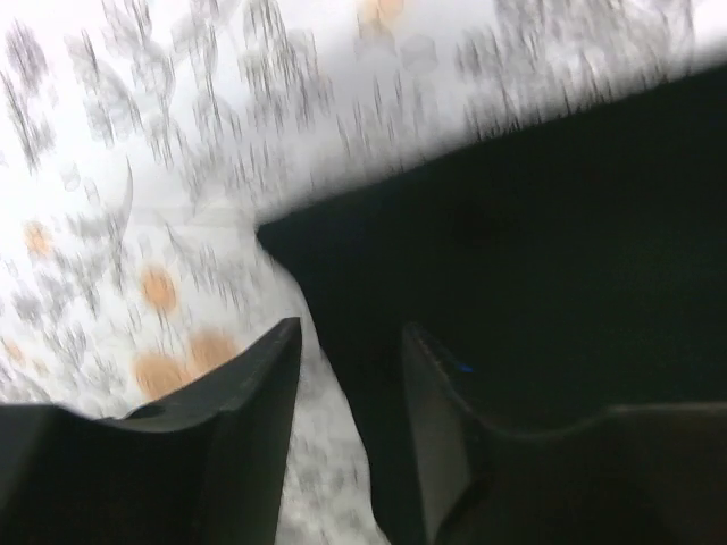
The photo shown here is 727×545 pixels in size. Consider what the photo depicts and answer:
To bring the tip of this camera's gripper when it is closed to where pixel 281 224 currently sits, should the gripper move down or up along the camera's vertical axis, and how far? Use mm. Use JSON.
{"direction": "up", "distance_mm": 37}

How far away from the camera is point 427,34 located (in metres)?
0.12

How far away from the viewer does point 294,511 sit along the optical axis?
23.4 centimetres

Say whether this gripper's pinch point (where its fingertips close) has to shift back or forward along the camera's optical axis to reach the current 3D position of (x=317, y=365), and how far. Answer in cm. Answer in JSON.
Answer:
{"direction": "forward", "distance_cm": 3.4}

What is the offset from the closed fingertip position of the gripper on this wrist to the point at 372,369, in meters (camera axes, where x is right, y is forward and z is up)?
(0.008, 0.022, -0.018)

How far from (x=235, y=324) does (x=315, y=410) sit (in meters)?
0.05

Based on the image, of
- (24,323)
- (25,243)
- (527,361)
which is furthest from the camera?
(24,323)

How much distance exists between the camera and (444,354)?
0.362ft

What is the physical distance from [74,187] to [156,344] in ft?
0.26

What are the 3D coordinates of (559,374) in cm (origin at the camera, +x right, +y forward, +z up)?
(6.8, 14.6, -3.2)

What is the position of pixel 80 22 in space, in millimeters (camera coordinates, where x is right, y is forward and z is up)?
(-95, 152, 88)

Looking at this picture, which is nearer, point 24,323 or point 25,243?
point 25,243

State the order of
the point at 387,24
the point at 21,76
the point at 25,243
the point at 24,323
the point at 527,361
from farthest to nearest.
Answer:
1. the point at 24,323
2. the point at 25,243
3. the point at 21,76
4. the point at 527,361
5. the point at 387,24

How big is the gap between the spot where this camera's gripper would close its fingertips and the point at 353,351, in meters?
0.02

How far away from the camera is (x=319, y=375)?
0.19 meters

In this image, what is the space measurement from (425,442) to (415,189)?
74mm

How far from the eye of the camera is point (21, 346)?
0.820 feet

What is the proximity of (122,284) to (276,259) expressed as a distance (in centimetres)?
8.4

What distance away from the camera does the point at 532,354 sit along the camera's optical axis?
0.15 metres

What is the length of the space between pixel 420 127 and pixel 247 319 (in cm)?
10.4

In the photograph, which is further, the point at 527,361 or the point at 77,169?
the point at 77,169

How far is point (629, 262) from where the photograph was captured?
12.4 cm

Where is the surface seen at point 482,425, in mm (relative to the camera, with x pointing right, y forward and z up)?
(18, 64, -21)

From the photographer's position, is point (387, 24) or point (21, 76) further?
point (21, 76)

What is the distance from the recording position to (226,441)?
0.210 feet

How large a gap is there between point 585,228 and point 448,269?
0.04m

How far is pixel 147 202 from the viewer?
176 millimetres
